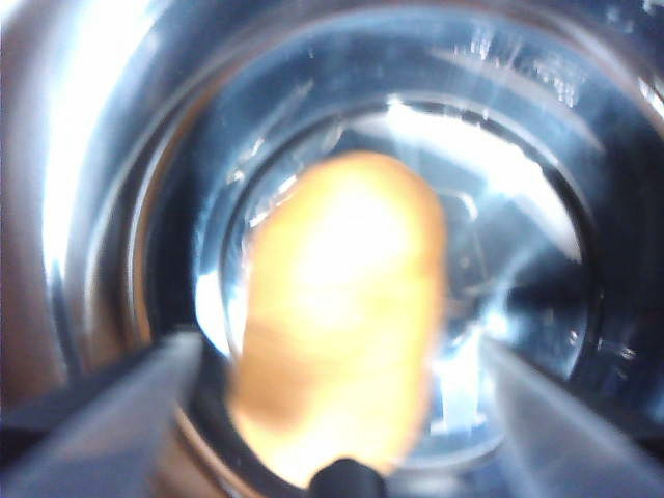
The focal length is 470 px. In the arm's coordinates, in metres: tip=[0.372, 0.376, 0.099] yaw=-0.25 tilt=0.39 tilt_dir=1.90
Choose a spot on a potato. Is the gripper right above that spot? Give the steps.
Potato: pixel (338, 311)
Going straight down, the gripper lands at: (339, 337)
Error right in the picture ~ 0.003 m
Error up in the picture ~ 0.011 m
Picture right, in the arm's axes = (cos(yaw), sin(yaw)) = (cos(-0.25), sin(-0.25)) = (0.969, -0.247)
Picture up, in the arm's axes = (-sin(yaw), cos(yaw)) = (0.247, 0.969)
Move = error right * picture right + error up * picture up = 0.003 * (0.969, -0.247) + 0.011 * (0.247, 0.969) = (0.006, 0.010) m
New position = tip + move = (0.372, 0.376) + (0.006, 0.010) = (0.378, 0.386) m
Distance to move = sqrt(0.006**2 + 0.010**2) = 0.012 m
Lined up (within 0.02 m)? 0.012 < 0.02, so yes
